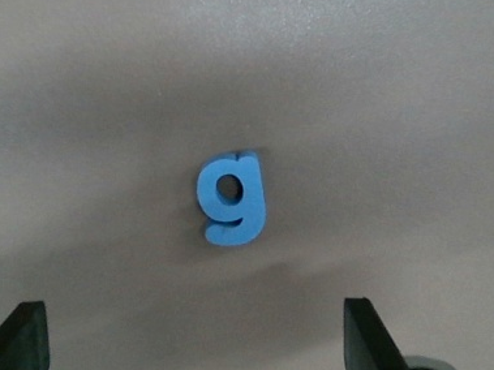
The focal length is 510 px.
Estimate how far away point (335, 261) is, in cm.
19.0
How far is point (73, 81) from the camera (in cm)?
18.1
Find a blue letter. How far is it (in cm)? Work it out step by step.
Position in the image: (236, 224)
Endpoints: (225, 155), (237, 244)
Size in pixels = sqrt((237 - 225)**2 + (244 - 155)**2) = 90 px
Actual size ~ 3.3 cm
Distance from the camera = focal length * actual size / size in pixels = 510 * 3.3 / 90 = 18.7 cm
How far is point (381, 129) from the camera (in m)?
0.182
